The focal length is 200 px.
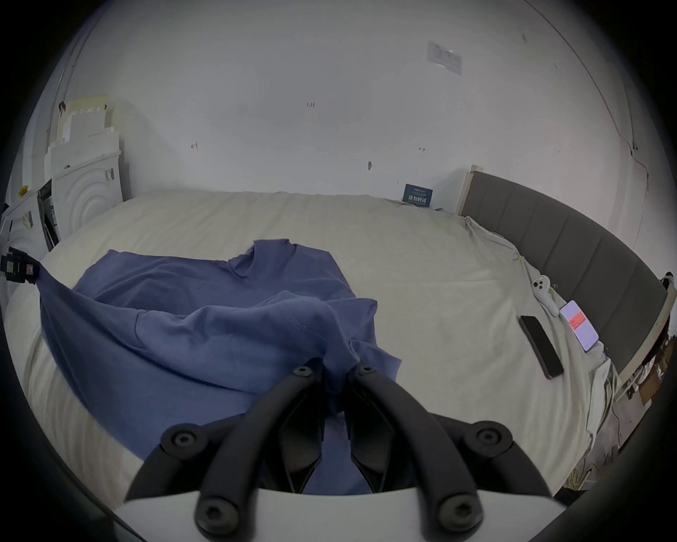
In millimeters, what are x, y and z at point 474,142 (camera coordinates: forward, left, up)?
(849, -808, 768)

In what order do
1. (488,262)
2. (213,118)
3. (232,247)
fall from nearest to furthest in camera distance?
(232,247) < (488,262) < (213,118)

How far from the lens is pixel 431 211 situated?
907 millimetres

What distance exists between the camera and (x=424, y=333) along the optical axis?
0.28m

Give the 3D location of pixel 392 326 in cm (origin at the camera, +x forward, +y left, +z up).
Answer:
(28.0, -7.8, -8.1)

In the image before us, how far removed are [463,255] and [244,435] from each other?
61.9 cm

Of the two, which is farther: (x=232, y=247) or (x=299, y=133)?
(x=299, y=133)

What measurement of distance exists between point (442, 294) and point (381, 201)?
681 millimetres

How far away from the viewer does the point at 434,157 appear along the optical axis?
918mm

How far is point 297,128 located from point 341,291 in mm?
912

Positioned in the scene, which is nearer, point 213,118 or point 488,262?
point 488,262

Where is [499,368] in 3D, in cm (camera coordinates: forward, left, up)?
(22.3, -25.1, -15.2)

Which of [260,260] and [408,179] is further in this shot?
[408,179]

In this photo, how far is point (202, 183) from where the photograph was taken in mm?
892

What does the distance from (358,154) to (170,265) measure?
944 mm

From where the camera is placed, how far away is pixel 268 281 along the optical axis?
1.007ft

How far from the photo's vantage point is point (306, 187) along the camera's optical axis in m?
0.98

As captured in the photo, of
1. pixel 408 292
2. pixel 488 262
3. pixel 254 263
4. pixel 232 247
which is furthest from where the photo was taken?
pixel 488 262

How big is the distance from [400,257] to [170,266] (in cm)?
49.1

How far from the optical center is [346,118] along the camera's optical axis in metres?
0.80

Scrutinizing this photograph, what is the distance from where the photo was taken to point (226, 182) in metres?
0.92

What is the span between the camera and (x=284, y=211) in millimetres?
628

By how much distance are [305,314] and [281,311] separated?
0.02 metres
